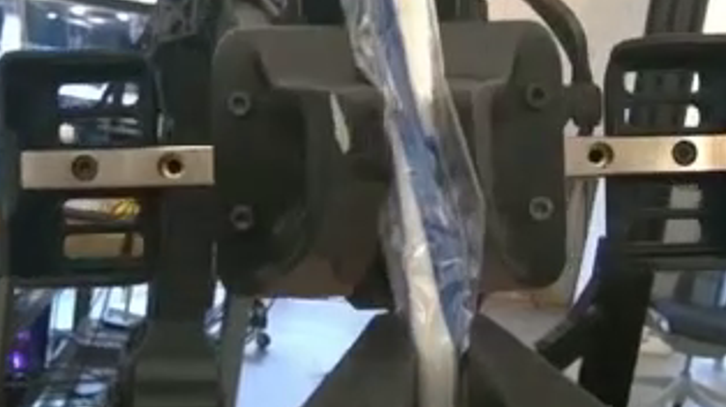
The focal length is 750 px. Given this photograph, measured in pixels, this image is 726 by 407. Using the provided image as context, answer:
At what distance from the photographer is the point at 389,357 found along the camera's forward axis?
88mm

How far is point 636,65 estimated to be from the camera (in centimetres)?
18.5

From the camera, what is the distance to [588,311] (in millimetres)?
603

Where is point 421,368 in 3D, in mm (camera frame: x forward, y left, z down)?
(91, -7, 20)

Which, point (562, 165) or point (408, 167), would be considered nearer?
point (408, 167)

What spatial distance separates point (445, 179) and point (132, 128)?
0.115 m

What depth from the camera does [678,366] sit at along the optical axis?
3.836m

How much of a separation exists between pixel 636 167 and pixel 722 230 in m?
0.028

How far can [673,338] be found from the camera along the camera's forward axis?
3528 millimetres

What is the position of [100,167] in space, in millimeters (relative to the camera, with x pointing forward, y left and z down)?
(178, 62, -8)

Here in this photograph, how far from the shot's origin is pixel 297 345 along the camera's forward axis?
3728 millimetres

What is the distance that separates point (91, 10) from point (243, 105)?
4.392m

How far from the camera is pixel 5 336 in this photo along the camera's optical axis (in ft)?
6.118

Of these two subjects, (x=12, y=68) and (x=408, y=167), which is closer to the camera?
(x=408, y=167)

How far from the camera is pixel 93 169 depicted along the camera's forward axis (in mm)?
179

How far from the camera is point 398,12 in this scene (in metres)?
0.100

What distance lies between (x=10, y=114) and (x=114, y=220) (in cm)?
3.6

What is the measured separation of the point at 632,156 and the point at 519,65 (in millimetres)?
39

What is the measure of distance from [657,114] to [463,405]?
126 millimetres

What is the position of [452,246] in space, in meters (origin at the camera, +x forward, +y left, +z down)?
(0.099, -0.012, 0.006)
